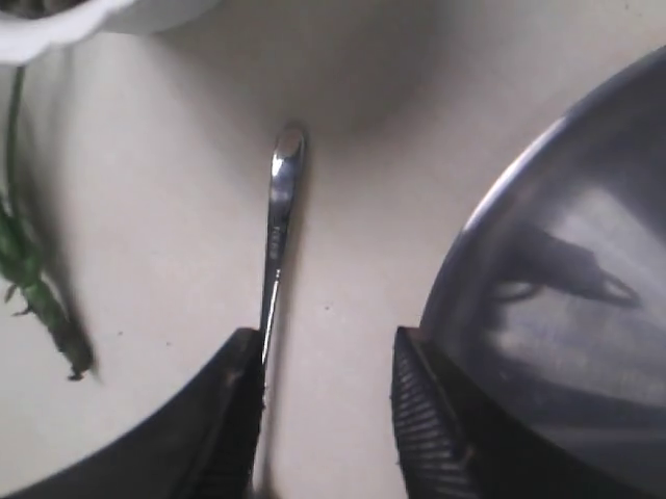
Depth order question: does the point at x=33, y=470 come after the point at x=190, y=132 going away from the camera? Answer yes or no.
yes
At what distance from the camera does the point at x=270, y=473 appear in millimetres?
207 mm
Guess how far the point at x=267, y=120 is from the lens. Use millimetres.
182 mm
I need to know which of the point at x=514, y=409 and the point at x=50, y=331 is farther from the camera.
the point at x=50, y=331
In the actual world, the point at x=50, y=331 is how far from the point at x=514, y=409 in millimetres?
180 mm
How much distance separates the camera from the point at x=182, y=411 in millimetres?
80 mm
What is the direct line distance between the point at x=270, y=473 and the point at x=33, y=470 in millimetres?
117 mm
